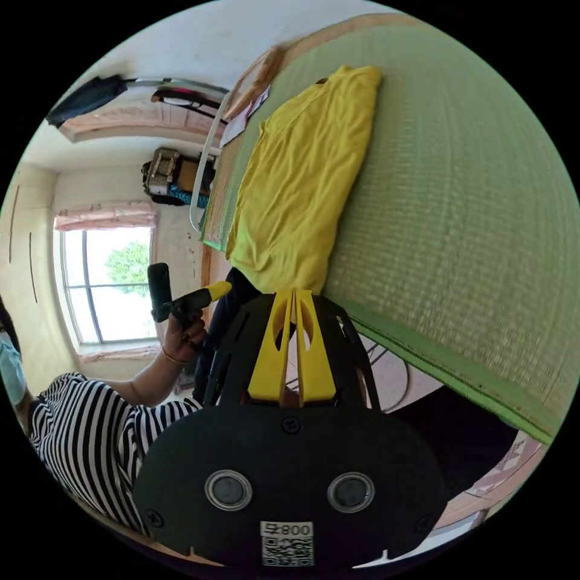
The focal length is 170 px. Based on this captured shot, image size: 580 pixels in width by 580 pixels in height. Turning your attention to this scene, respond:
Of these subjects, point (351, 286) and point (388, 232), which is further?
point (351, 286)

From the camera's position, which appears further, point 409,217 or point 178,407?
point 178,407

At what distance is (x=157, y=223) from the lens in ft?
6.599

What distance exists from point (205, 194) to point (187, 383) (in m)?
3.134

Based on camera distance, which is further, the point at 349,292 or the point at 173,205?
the point at 173,205

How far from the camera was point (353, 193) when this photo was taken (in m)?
0.181

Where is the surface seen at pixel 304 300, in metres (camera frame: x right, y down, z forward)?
(0.008, 0.004, 0.107)

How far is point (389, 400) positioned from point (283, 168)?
3.182 feet

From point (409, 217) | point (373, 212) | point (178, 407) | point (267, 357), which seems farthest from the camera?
point (178, 407)

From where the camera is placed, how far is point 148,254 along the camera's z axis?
218.6 cm

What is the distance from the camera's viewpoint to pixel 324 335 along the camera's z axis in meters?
0.083

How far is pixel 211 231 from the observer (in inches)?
24.10

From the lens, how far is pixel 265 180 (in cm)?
28.9

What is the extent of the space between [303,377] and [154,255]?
3.154 m

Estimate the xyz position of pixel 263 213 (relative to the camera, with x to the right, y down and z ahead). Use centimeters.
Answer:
(-5.3, -14.5, 28.5)

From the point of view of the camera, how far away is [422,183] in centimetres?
11.8

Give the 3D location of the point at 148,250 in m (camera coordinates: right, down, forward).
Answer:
(-2.386, -0.715, 2.150)

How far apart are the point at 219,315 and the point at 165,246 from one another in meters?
2.727

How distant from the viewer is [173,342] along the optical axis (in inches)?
10.52

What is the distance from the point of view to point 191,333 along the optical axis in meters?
0.274

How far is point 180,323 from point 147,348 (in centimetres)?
343.9

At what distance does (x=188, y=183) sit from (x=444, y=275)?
2.514m

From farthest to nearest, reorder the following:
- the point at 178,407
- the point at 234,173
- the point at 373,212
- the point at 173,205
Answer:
the point at 173,205
the point at 234,173
the point at 178,407
the point at 373,212
